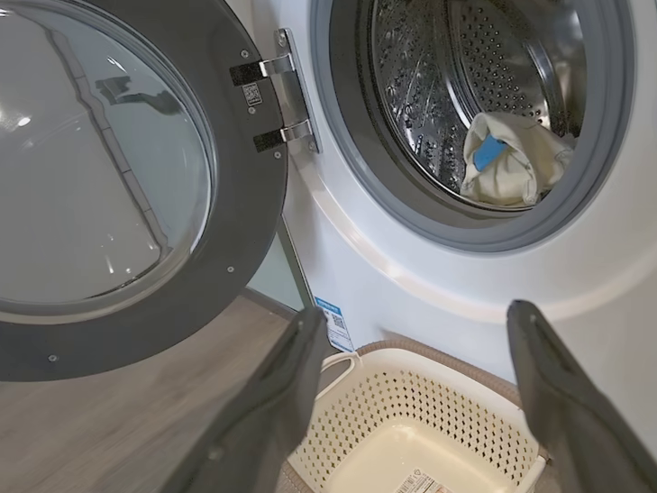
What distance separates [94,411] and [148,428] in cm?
16.2

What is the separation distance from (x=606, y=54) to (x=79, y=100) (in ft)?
1.446

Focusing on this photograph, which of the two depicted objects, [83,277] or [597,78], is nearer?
[597,78]

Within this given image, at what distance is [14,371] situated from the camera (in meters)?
0.500

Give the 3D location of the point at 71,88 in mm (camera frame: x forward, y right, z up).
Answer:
(437, -224, 139)

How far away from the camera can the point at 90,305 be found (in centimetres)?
50.9

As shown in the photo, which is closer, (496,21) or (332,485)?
(332,485)

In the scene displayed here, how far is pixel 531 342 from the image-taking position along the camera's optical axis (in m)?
0.083

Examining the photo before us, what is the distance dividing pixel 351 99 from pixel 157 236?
0.857ft

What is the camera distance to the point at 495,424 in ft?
1.717

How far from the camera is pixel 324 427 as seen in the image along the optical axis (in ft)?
1.967

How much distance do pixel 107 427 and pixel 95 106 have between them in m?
0.655

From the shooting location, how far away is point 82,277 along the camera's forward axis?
498 millimetres

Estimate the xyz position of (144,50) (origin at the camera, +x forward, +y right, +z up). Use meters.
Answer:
(0.432, -0.161, 0.174)

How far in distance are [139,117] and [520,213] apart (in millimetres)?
380

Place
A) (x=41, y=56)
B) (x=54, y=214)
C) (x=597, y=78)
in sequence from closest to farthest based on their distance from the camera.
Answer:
1. (x=597, y=78)
2. (x=41, y=56)
3. (x=54, y=214)

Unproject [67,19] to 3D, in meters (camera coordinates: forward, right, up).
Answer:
(0.403, -0.211, 0.186)

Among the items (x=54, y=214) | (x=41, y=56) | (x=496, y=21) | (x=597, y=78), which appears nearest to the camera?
(x=597, y=78)

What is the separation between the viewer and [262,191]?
54.8cm

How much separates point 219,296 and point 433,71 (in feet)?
1.557

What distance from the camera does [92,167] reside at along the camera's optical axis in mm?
473

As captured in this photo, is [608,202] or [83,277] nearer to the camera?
[608,202]

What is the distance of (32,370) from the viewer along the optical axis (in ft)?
1.671
